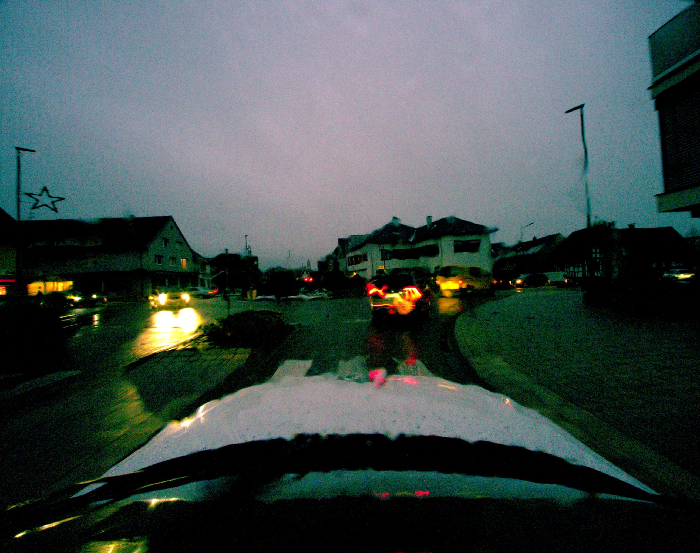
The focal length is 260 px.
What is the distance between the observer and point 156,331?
27.2 ft

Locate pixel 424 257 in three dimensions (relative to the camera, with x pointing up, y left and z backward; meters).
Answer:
(2.69, -10.96, -41.30)

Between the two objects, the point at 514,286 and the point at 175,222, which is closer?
the point at 514,286

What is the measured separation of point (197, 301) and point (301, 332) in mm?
13026

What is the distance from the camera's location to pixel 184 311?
13.5 metres

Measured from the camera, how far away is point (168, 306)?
16.1 metres

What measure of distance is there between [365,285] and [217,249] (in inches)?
640

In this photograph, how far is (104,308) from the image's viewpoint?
2821 centimetres

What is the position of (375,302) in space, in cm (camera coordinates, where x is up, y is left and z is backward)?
(-91, -68, -880)

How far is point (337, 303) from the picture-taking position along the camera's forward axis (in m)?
14.3

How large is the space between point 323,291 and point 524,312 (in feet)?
44.0

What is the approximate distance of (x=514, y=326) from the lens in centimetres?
651

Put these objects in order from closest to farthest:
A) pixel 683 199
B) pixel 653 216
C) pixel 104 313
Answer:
1. pixel 683 199
2. pixel 653 216
3. pixel 104 313

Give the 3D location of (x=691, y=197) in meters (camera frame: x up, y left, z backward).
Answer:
(1.96, -8.63, -6.71)

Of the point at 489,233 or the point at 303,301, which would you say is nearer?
the point at 303,301

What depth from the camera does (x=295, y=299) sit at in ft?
55.9

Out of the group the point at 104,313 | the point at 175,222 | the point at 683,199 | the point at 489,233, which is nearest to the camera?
the point at 683,199

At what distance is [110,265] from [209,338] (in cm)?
4167

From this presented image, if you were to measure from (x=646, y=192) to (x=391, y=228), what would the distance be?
41.4 metres

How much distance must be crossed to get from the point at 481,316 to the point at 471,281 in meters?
9.66

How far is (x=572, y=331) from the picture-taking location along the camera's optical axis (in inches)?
220

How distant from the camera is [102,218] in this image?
40027 mm

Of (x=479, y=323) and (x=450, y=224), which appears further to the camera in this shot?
(x=450, y=224)
